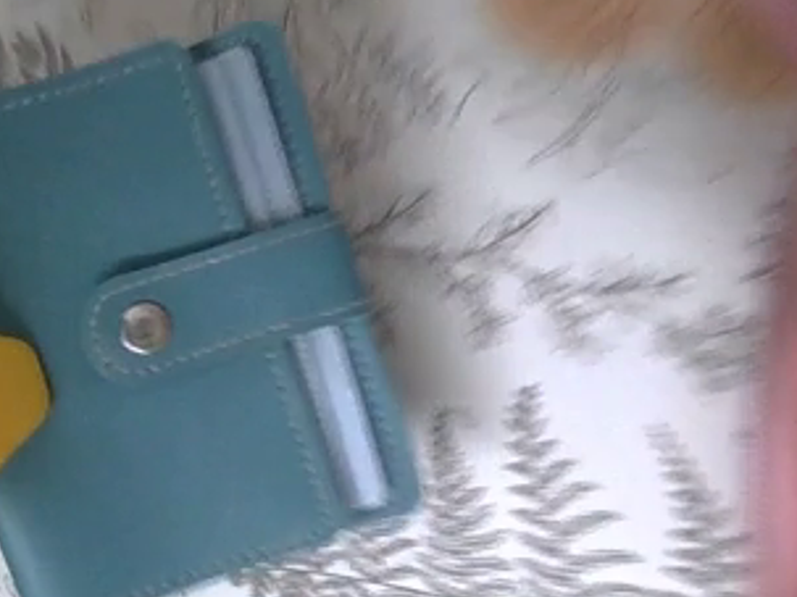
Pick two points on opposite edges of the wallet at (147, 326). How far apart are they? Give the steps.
Physical size ≈ 10.2 cm
Endpoints: (66, 75), (228, 572)
Size in the image = √((228 − 66)² + (572 − 75)²) = 523 px
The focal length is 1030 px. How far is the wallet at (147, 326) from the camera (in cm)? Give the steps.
Depth = focal length × physical size ÷ size in the image = 1030 × 10.2 ÷ 523 = 20.1 cm
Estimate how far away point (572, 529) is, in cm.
22.5
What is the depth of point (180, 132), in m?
0.199
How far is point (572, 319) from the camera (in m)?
0.225
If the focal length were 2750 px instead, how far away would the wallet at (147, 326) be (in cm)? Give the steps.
Depth = focal length × physical size ÷ size in the image = 2750 × 10.2 ÷ 523 = 53.6 cm
